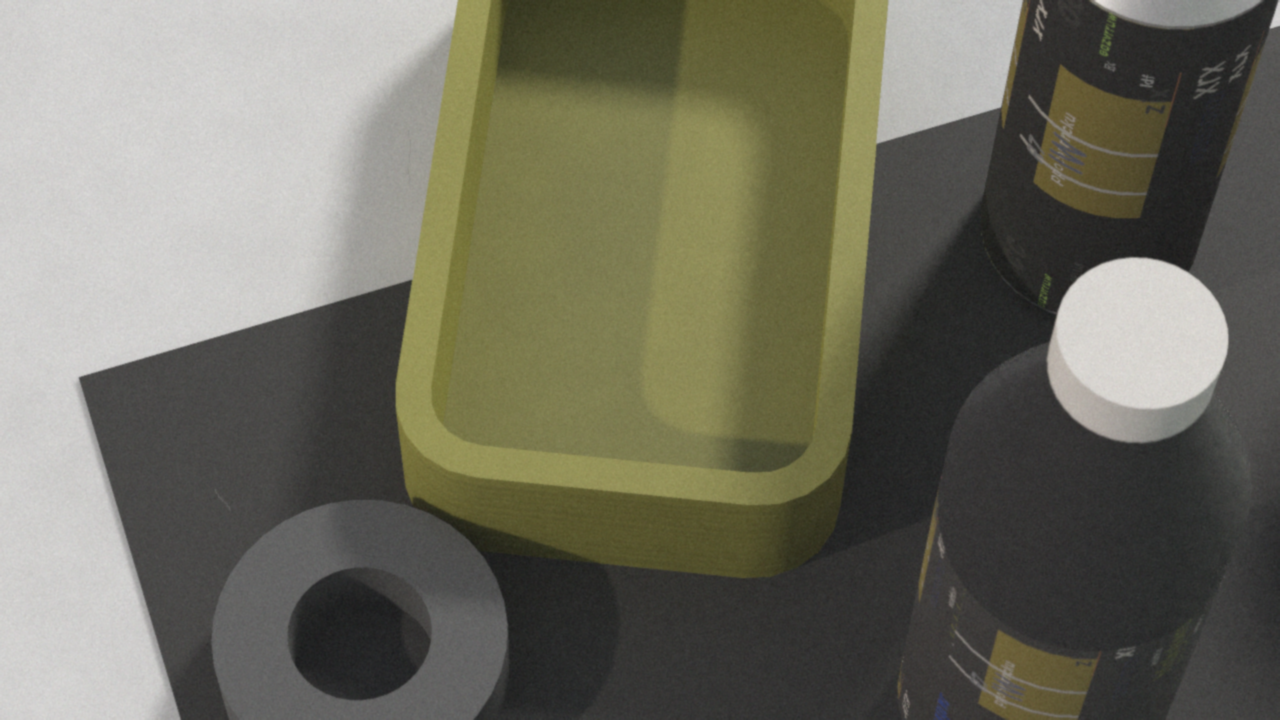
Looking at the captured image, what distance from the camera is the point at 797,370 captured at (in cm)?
77.0

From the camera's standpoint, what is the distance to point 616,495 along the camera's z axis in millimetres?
716

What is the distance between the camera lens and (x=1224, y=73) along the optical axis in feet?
2.253

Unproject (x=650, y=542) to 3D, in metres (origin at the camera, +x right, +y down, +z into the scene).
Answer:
(0.002, 0.041, 0.736)

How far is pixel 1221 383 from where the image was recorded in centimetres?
77.3

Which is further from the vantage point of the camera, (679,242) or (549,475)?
(679,242)

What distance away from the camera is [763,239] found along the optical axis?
30.96 inches

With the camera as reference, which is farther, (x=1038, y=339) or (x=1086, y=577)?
(x=1038, y=339)

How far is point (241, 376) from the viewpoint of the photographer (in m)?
0.771

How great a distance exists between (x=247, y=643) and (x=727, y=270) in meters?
0.151

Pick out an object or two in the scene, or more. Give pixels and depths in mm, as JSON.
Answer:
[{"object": "bottle", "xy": [1083, 514], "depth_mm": 591}]

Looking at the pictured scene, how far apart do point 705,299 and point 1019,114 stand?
0.313 feet

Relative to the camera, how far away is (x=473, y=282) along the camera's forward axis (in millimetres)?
780

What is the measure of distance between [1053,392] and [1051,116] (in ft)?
0.458

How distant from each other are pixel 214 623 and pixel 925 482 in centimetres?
16.8

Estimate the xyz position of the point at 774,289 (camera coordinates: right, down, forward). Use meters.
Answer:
(0.032, -0.017, 0.780)

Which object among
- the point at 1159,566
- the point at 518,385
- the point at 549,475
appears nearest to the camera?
the point at 1159,566

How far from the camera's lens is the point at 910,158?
31.54 inches
